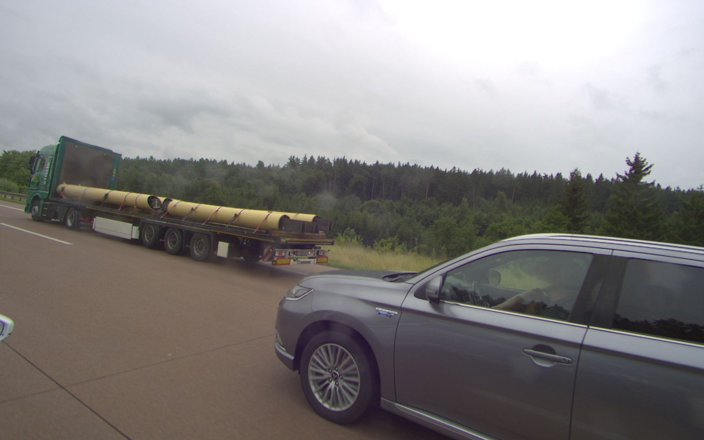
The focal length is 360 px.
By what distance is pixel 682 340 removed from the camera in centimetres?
250

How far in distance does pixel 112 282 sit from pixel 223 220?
4.51 meters

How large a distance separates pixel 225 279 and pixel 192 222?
3.79 metres

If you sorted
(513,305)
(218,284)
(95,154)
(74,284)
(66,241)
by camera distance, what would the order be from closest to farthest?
(513,305) → (74,284) → (218,284) → (66,241) → (95,154)

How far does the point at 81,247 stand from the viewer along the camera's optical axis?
10.6m

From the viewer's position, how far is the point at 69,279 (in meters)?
6.42

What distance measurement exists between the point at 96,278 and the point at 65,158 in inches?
489

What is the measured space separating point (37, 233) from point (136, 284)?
9.09 metres

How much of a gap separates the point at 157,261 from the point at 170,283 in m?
3.10

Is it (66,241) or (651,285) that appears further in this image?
(66,241)

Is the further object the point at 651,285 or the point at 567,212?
the point at 567,212

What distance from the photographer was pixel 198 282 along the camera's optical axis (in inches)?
304

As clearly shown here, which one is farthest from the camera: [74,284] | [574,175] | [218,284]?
[574,175]

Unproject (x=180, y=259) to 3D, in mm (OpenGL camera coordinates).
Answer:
(-5229, -842, -10899)

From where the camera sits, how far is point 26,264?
7.25m

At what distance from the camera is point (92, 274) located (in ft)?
23.7

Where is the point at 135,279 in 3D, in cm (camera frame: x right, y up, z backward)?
(-428, -94, -708)

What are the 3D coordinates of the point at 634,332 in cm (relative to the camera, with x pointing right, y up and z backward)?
(220, -77, -283)

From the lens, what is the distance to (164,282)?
725 centimetres

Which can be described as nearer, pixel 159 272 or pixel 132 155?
pixel 159 272

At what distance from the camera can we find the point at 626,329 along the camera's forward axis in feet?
9.59

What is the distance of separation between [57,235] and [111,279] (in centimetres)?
825

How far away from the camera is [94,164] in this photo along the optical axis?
16349 mm
